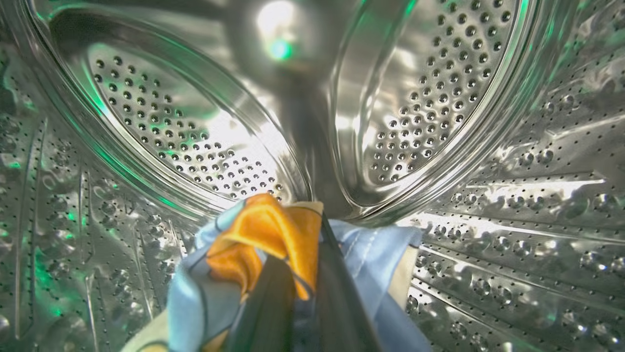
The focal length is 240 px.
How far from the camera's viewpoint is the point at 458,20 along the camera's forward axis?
0.233 meters

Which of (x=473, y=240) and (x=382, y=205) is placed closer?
(x=473, y=240)

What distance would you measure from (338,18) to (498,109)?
0.681 feet

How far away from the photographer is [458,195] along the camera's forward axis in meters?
0.294

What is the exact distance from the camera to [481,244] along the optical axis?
0.240 meters

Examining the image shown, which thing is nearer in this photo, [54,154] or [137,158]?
[54,154]

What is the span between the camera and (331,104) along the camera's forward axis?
0.271m

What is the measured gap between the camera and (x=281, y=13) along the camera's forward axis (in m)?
0.228

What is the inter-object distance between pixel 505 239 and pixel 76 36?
475 mm

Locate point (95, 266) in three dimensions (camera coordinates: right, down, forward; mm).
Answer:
(-211, 94, 227)

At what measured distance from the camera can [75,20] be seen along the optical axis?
22.0 cm

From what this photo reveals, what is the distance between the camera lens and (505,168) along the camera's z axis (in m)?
0.252

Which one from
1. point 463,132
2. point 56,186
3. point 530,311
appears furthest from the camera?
point 463,132

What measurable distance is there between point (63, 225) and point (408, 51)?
1.282ft

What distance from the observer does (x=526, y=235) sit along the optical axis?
0.209 meters

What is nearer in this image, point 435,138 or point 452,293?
point 452,293

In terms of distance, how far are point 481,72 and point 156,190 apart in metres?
0.430

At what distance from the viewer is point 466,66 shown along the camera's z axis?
0.842 ft

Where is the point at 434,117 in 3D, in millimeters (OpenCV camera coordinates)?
(152, -66, 291)

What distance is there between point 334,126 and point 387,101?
0.228 feet

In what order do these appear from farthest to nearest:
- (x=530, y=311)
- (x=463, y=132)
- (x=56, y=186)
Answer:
(x=463, y=132) → (x=56, y=186) → (x=530, y=311)

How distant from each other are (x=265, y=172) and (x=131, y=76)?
196 millimetres

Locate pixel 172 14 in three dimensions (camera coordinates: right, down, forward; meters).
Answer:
(-0.134, -0.152, 0.226)
